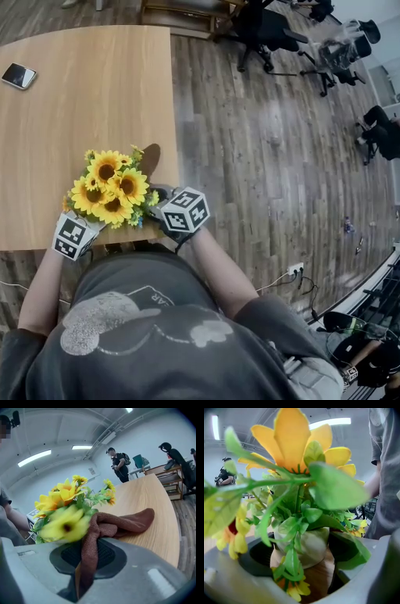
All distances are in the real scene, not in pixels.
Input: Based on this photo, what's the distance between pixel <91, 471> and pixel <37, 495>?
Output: 3.79 meters
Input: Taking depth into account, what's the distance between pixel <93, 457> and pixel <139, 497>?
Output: 5.18 meters
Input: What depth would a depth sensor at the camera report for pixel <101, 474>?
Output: 4.36 meters
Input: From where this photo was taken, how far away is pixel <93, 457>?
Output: 3.73 meters
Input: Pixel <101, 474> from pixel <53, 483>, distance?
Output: 3.58 meters
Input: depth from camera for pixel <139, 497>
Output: 0.23 meters
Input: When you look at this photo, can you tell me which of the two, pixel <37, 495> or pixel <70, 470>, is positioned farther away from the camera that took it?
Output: pixel <70, 470>
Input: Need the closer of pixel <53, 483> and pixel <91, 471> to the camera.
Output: pixel <53, 483>
